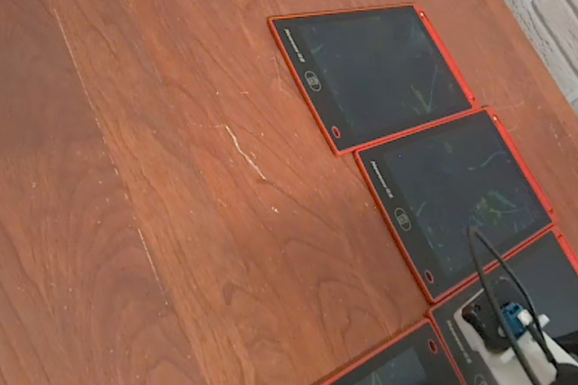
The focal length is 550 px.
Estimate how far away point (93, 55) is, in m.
0.413
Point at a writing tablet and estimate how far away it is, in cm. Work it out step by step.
Pixel: (380, 81)
Endpoints: (353, 10), (396, 134)
Size in pixels = √((396 − 353)² + (134 − 10)²) = 131 px
Physical size ≈ 13.9 cm
Distance from the camera = focal length × physical size / size in pixels = 550 × 13.9 / 131 = 58.4 cm
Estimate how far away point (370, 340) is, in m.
0.417
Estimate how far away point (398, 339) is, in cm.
42.7
